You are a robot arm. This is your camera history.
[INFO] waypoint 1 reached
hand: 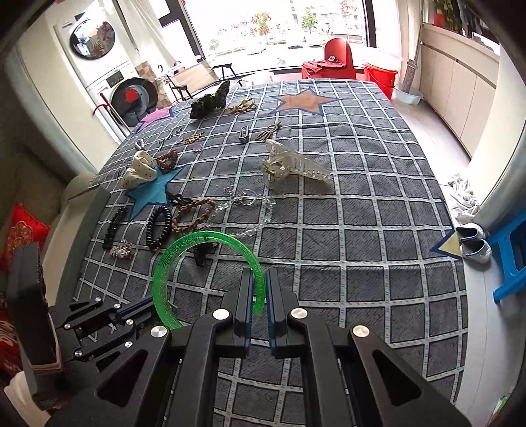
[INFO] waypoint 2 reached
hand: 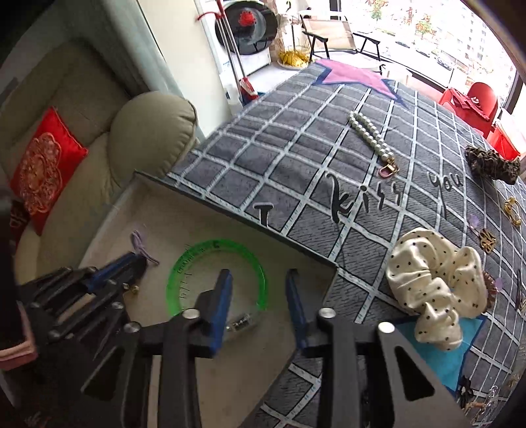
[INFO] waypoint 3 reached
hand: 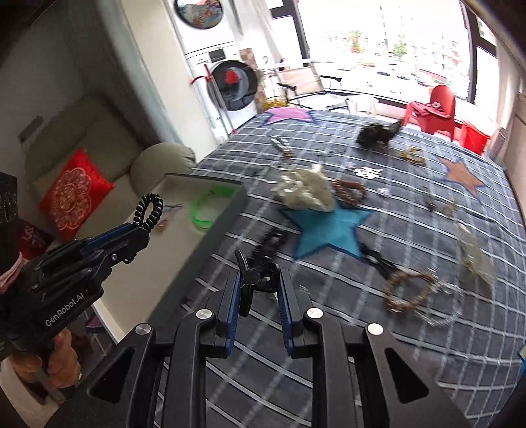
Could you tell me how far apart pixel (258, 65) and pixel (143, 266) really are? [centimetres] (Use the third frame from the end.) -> about 220 centimetres
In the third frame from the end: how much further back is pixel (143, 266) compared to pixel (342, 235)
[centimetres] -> about 4 centimetres
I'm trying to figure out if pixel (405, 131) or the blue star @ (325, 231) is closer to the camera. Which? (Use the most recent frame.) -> the blue star @ (325, 231)
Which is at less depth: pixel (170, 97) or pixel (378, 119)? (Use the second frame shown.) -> pixel (378, 119)
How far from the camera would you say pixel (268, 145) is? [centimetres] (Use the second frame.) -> about 20 centimetres
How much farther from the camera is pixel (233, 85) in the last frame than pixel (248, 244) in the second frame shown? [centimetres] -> 132 centimetres
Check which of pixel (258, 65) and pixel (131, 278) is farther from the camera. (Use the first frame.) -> pixel (258, 65)
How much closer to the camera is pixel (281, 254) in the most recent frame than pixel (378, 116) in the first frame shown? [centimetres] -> 4 centimetres
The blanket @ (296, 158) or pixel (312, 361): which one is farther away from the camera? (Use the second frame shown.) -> the blanket @ (296, 158)
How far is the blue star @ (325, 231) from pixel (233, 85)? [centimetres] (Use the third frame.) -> about 177 centimetres
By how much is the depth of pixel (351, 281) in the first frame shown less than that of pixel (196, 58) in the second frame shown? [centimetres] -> 50 centimetres
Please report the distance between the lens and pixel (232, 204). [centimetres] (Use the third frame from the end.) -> about 24 centimetres
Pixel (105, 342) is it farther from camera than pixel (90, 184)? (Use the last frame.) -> nope
